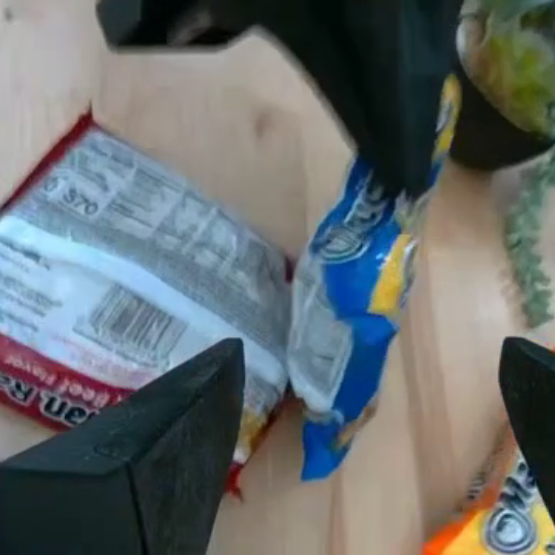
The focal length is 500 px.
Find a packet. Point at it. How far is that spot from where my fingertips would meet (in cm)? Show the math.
Where the fingertips would meet: at (377, 370), depth ≈ 11.0 cm
Packet: at (113, 275), depth ≈ 17.2 cm
Ahead = object depth - fingertip depth = 17.2 - 11.0 = 6.2 cm
Right of the fingertips ≈ -8.5 cm
Down from the fingertips ≈ -2.2 cm
Distance = sqrt(ahead^2 + right^2 + down^2) = sqrt(6.2^2 + (-8.5)^2 + (-2.2)^2) = 10.7 cm
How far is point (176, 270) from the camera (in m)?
0.180
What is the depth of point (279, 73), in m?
0.302
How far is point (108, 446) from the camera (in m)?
0.063
